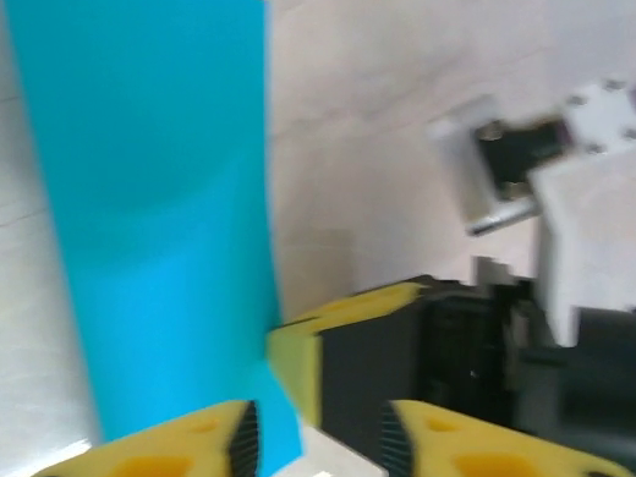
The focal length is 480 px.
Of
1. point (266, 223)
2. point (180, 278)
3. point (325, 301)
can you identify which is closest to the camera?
point (180, 278)

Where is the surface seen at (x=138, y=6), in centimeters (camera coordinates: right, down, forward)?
(-5.5, -7.1, 14.6)

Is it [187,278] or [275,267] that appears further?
[275,267]

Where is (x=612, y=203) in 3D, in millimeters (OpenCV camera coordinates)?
(245, -29, 398)

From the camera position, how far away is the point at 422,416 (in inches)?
3.13

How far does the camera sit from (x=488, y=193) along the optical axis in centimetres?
14.2

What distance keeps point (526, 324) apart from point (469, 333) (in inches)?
0.67

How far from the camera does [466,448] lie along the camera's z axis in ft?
0.226

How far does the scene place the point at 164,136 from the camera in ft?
0.515

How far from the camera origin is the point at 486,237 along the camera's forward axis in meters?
0.287

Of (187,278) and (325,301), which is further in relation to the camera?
(325,301)

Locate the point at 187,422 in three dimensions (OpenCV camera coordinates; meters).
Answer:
(-0.021, 0.030, 0.078)

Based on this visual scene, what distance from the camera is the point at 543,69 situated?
0.300 metres

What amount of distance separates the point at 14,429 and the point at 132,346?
0.040m

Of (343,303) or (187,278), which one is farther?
(343,303)

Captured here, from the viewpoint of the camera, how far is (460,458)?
0.068 metres

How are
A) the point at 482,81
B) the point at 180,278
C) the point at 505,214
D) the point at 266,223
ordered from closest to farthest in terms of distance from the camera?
the point at 505,214 < the point at 180,278 < the point at 266,223 < the point at 482,81

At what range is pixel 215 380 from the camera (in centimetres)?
18.3

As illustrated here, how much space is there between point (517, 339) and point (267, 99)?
0.120 meters

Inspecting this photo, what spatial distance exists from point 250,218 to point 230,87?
0.048 metres

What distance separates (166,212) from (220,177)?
0.076ft

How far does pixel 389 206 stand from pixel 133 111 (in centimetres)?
12.5

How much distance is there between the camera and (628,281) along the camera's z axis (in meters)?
0.450
